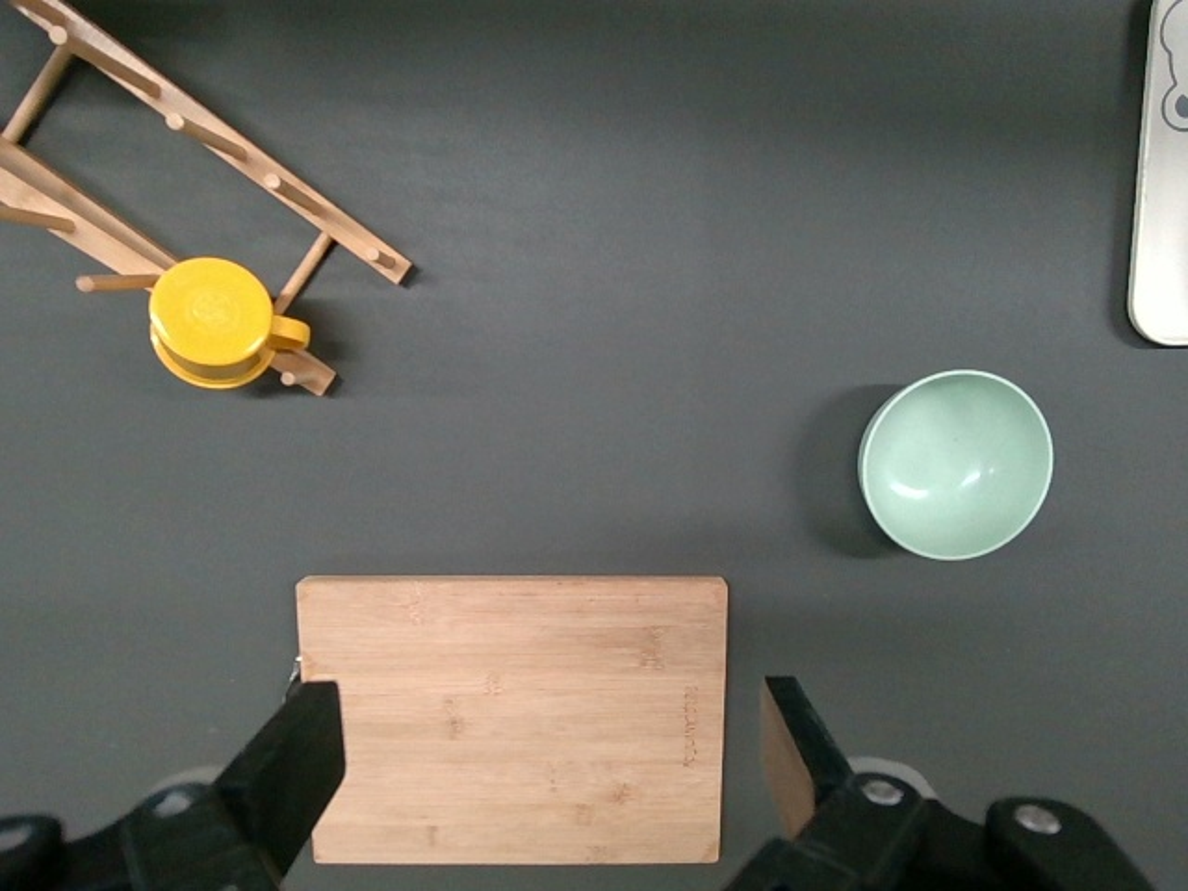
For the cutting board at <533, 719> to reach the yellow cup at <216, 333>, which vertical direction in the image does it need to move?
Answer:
up
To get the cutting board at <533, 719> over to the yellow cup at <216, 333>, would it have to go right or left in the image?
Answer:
left
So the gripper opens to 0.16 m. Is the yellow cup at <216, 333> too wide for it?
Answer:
no
